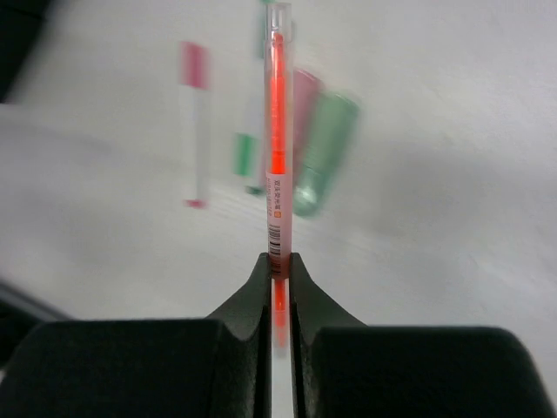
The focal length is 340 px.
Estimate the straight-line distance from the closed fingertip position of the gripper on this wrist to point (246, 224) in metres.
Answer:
0.108

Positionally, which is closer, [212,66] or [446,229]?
[446,229]

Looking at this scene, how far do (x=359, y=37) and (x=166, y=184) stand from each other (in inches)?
6.82

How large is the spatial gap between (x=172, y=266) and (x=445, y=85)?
0.238 meters

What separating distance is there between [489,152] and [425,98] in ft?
0.154

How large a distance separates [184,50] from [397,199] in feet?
0.581

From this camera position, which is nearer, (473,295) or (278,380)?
(473,295)

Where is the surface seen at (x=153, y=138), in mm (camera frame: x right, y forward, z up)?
(-102, 263, 59)

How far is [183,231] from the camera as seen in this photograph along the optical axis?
275 mm

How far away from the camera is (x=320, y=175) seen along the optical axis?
225 millimetres

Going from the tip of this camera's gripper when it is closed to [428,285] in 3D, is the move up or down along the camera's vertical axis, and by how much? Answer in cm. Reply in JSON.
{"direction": "down", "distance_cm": 2.8}

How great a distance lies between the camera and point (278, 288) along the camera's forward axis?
13.2cm

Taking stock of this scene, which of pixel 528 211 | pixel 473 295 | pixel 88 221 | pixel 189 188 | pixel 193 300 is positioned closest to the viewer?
pixel 528 211

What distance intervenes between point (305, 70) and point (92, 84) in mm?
177

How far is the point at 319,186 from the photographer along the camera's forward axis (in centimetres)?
22.7

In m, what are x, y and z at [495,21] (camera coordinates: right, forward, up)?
(0.109, 0.175, 0.100)

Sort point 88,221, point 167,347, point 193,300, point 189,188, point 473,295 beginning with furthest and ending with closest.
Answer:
point 88,221, point 193,300, point 189,188, point 473,295, point 167,347

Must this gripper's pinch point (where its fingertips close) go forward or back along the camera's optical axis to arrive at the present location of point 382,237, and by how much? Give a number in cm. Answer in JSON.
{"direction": "forward", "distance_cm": 7.2}

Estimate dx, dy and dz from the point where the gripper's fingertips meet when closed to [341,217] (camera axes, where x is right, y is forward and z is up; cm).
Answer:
(3.9, 7.8, 1.6)

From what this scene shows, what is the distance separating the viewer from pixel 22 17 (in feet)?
0.898

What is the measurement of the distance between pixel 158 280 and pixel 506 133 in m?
0.276

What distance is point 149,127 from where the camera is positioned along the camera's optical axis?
26.2 cm

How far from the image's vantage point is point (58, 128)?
294 mm

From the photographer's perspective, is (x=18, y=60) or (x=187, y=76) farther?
(x=18, y=60)

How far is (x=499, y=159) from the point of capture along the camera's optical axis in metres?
0.189

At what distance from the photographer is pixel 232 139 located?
240mm

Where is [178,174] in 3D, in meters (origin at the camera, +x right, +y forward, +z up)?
(-0.082, 0.262, 0.030)
